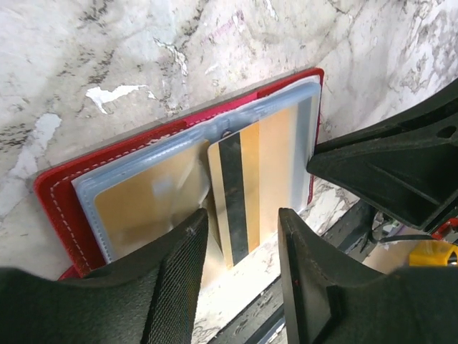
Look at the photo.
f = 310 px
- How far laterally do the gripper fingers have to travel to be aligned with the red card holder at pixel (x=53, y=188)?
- 0.059 metres to the left
